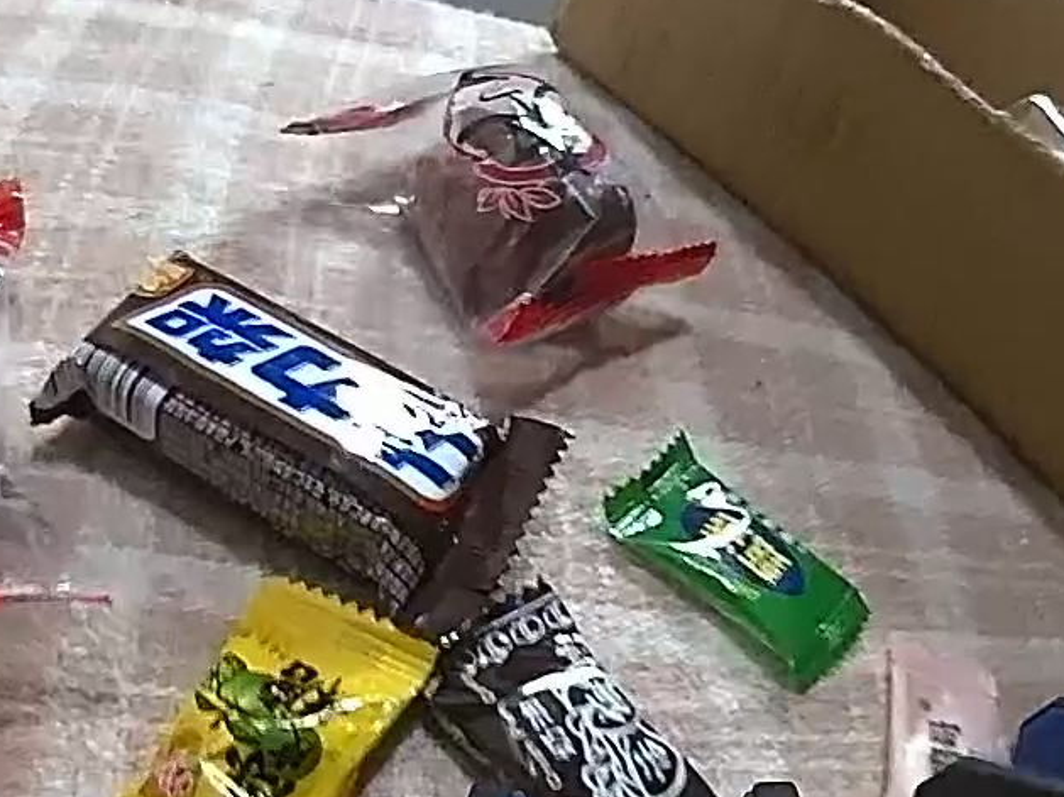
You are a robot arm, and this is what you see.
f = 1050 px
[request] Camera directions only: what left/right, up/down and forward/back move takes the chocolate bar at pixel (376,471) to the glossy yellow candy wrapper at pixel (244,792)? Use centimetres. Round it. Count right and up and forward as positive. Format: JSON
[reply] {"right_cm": -1, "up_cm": -4, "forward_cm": -2}
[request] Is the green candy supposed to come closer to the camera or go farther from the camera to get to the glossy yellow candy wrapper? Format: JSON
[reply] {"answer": "closer"}
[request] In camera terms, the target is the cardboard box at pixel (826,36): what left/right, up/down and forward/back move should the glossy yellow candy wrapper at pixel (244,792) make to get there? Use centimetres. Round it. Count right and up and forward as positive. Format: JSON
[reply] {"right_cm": 9, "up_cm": 13, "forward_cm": 8}
